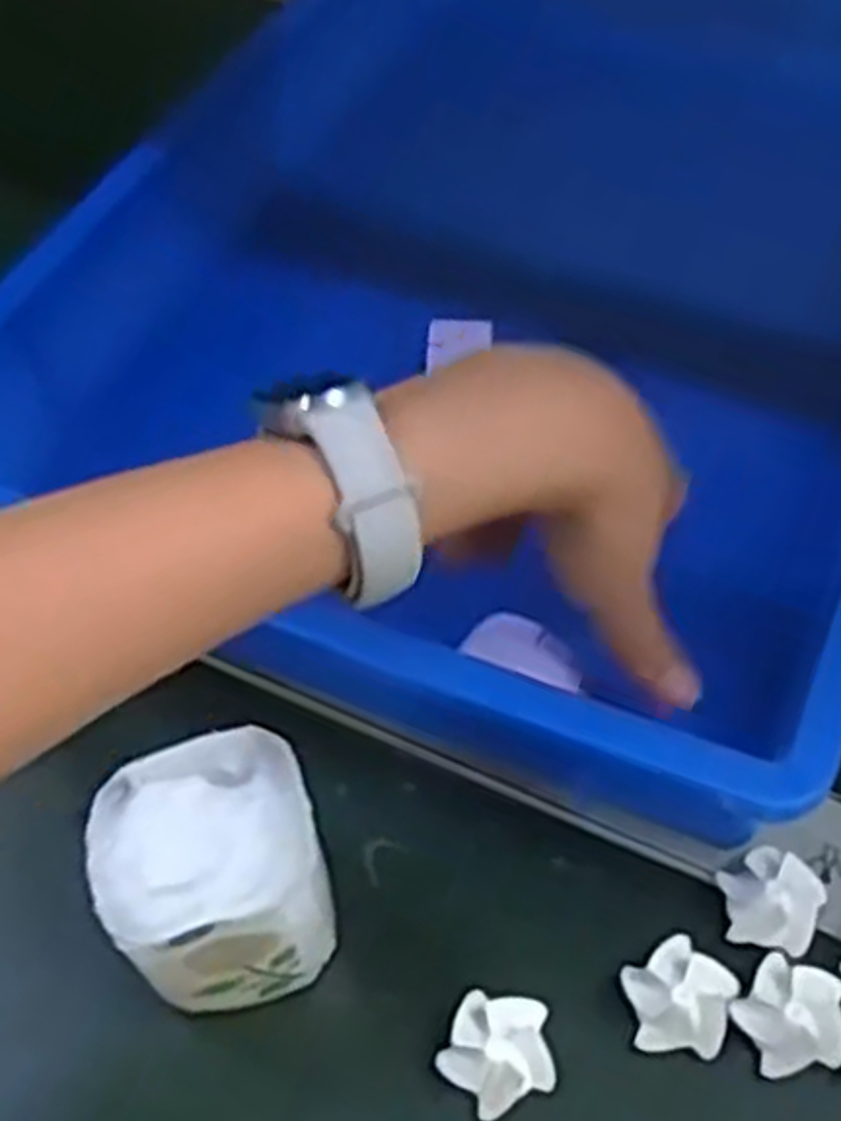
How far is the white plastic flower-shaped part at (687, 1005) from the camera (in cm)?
38.8
